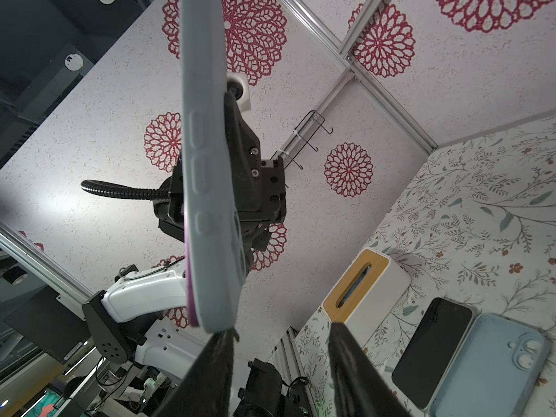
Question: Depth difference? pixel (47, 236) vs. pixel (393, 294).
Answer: about 0.215 m

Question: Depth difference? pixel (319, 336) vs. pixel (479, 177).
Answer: about 0.103 m

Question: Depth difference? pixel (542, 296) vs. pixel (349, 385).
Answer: about 0.214 m

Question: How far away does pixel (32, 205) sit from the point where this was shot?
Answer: about 0.674 m

